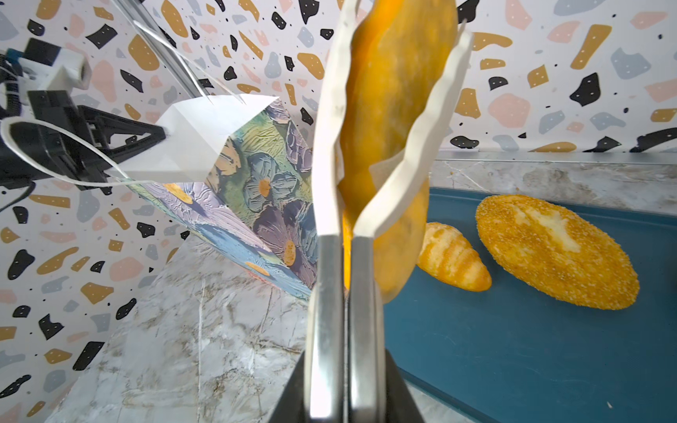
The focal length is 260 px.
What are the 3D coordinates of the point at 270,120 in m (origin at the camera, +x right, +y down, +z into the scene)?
(-0.063, -0.079, 0.248)

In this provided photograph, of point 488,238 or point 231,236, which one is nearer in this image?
point 231,236

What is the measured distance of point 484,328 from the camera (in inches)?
11.74

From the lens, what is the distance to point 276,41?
507mm

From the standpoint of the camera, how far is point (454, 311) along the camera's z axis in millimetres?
321

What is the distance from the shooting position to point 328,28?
1.462 ft

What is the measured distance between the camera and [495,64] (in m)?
0.377

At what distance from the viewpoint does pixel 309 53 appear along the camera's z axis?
0.496 meters

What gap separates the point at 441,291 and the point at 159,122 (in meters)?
0.420

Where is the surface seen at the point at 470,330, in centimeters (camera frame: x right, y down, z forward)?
(15.4, 13.0, 30.2)

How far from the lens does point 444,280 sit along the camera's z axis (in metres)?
0.330

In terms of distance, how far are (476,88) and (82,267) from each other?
829mm

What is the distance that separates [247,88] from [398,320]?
1.909 feet

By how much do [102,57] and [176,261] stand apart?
1.406 ft

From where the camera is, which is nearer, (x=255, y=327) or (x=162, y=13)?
(x=255, y=327)

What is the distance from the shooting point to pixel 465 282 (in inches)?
12.19

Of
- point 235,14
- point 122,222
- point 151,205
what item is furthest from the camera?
point 151,205

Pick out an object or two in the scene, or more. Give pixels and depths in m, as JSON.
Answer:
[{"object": "speckled loaf", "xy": [554, 253], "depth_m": 0.267}, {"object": "striped croissant", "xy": [454, 258], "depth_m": 0.320}]
